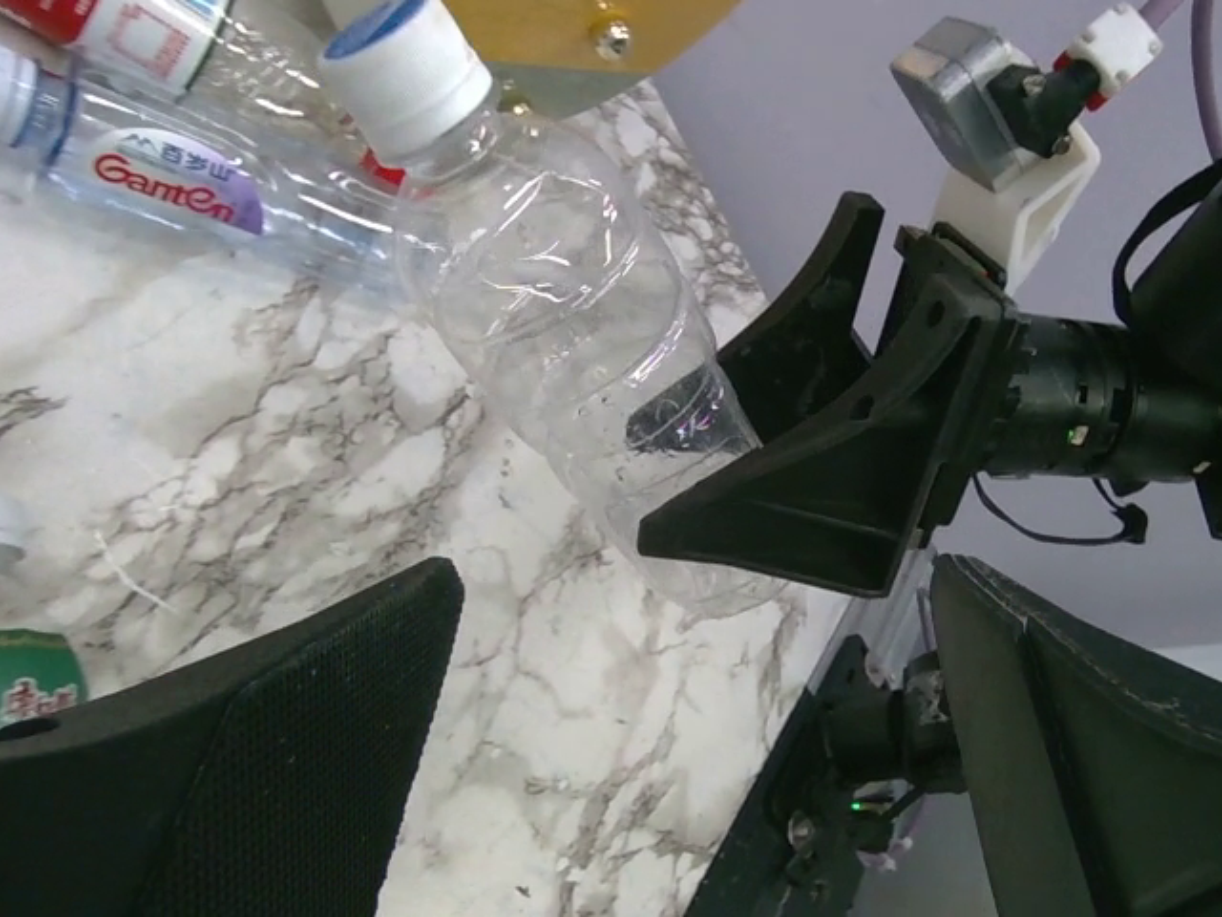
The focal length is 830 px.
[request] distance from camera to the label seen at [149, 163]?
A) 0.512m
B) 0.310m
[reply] B) 0.310m
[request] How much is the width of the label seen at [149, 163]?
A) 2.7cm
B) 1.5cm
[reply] A) 2.7cm
